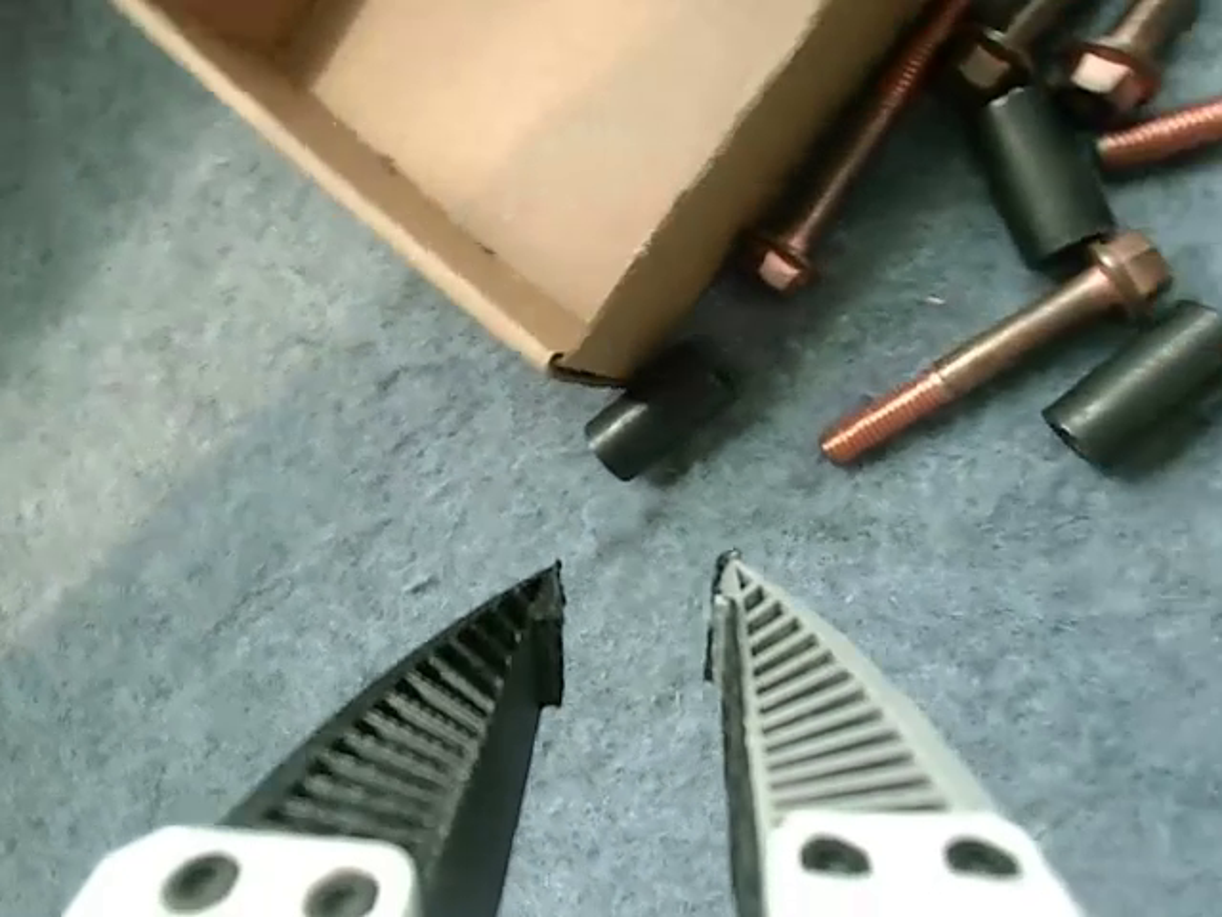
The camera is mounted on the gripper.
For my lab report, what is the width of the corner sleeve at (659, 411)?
2 centimetres

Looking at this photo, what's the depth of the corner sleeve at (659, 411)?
20 centimetres

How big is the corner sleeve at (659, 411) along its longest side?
4 centimetres

